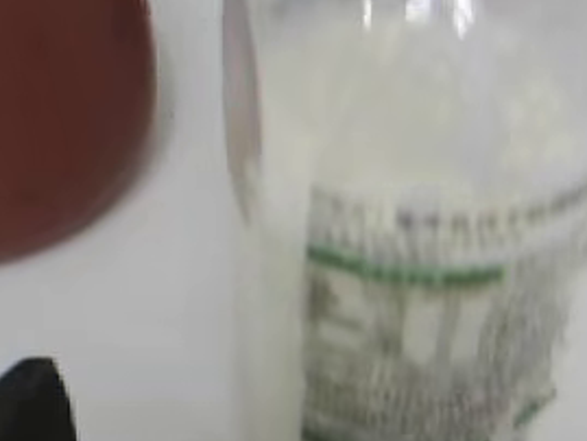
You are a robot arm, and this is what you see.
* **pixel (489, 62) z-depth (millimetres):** 113
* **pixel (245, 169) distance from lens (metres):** 0.137
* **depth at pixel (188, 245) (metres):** 0.237
